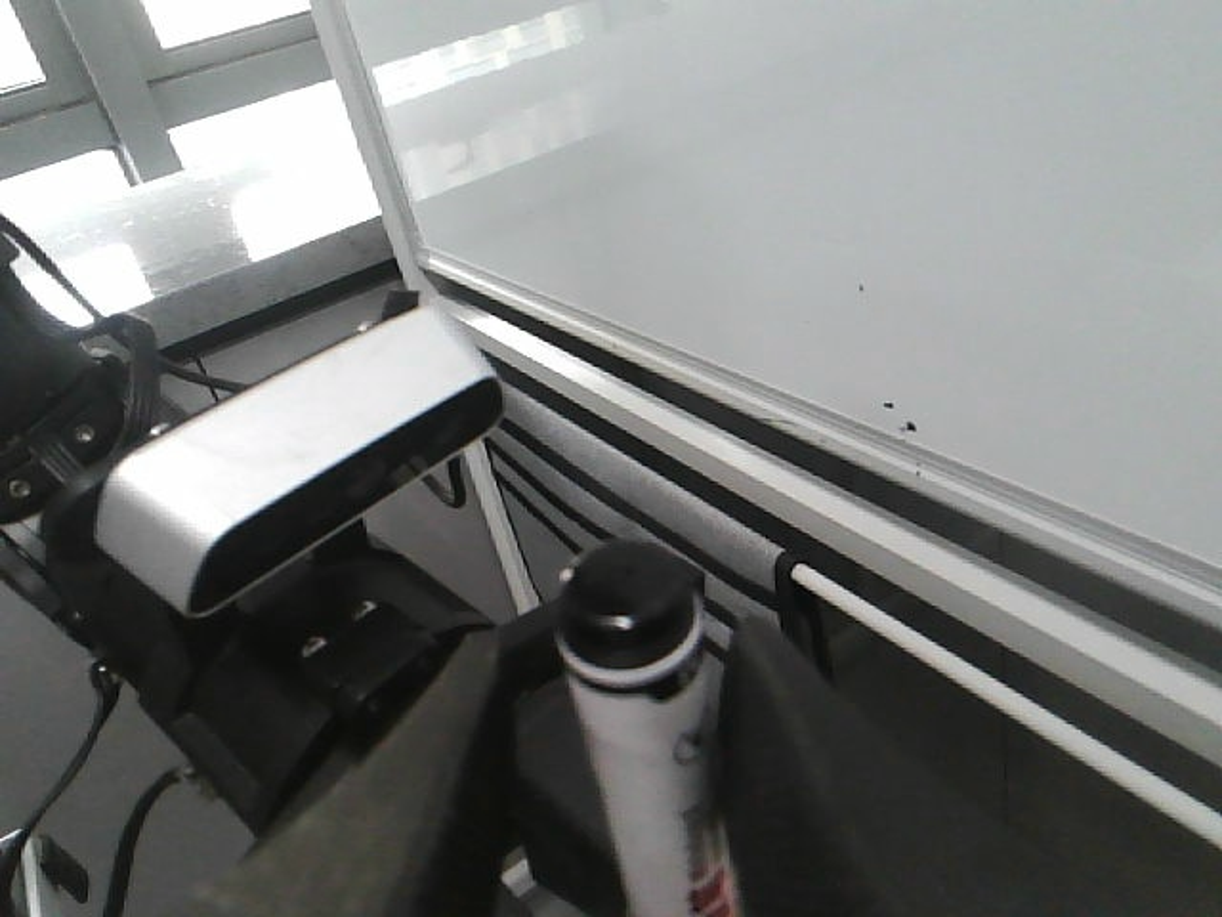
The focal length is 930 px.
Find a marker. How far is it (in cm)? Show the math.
Location: (631, 635)
Opposite edges: (585, 738), (711, 725)
Span in pixels = sqrt((711 - 585)^2 + (738 - 725)^2) = 127 px
Physical span: about 1.3 cm
Depth = focal length * physical span / span in pixels = 930 * 1.3 / 127 = 9.5 cm
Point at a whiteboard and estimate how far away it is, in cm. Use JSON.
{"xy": [940, 211], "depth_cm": 29.9}
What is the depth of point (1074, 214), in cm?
26.1
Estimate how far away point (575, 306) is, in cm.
56.3
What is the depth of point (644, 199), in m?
0.45
